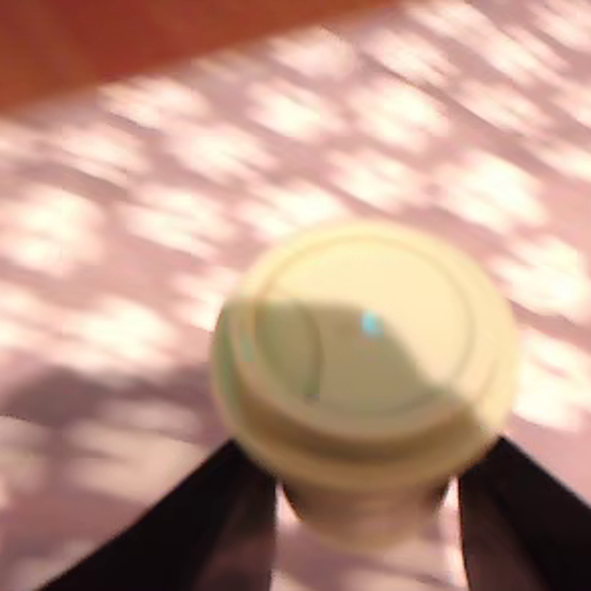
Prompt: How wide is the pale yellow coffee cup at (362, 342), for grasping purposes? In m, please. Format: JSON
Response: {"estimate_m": 0.034}

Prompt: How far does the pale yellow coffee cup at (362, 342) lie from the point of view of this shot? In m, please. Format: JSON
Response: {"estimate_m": 0.100}

